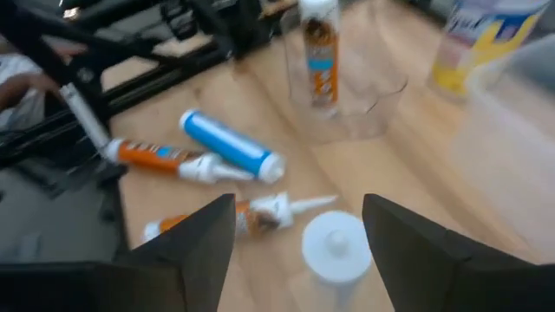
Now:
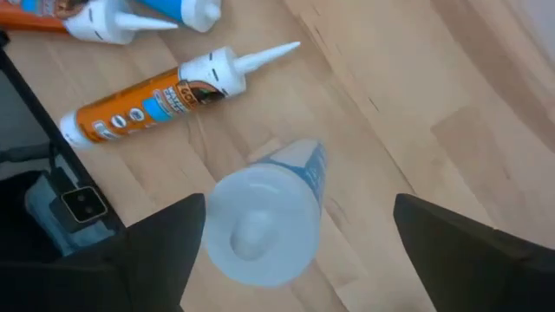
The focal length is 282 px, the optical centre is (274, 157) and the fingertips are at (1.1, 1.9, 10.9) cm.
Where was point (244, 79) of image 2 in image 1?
[293, 217]
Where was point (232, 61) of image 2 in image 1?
[290, 202]
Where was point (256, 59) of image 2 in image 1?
[305, 204]
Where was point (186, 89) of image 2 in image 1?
[253, 215]
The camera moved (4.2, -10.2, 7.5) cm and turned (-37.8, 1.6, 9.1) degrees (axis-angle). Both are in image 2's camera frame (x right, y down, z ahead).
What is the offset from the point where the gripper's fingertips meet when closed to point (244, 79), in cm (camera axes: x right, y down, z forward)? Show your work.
Match in image 1: (293, 217)
Lens distortion: small
With the camera's turn undone = (293, 217) rotated by (37.8, -1.6, -9.1) degrees = (280, 18)
Parallax in y = 18 - 79 = -61 px
Pixels from centre = 18 - 157 = -139 px
Depth = (focal length * move down - pixels from centre * move ahead) / parallax = (282 * (-10.2) - (-139) * 7.5) / (-61) = (-2876.4 - (-1042.5)) / (-61) = -1833.9 / (-61) = 30.1 cm
Right of the camera = (x - centre x) * depth / focal length = (244 - 274) * 30.1 / 282 = -3.2 cm
Down from the camera = (y - centre y) * depth / focal length = (79 - 157) * 30.1 / 282 = -8.3 cm
From the fingertips = (right, down, depth) - fingertips = (-3.2, -8.3, 30.1) - (1.1, 1.9, 10.9) = (-4.3, -10.2, 19.2) cm
Between the fingers? no
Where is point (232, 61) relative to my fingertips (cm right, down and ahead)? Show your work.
Match in image 1: (290, 202)
Lens distortion: small
With the camera's turn undone = (290, 202) rotated by (37.8, -1.6, -9.1) degrees = (275, 0)
Parallax in y = 0 - 61 = -61 px
Pixels from centre = 0 - 157 = -157 px
Depth = (focal length * move down - pixels from centre * move ahead) / parallax = (282 * (-10.2) - (-157) * 7.5) / (-61) = (-2876.4 - (-1177.5)) / (-61) = -1698.9 / (-61) = 27.9 cm
Right of the camera = (x - centre x) * depth / focal length = (232 - 274) * 27.9 / 282 = -4.2 cm
Down from the camera = (y - centre y) * depth / focal length = (61 - 157) * 27.9 / 282 = -9.5 cm
From the fingertips = (right, down, depth) - fingertips = (-4.2, -9.5, 27.9) - (1.1, 1.9, 10.9) = (-5.3, -11.4, 17.0) cm
Between the fingers? no
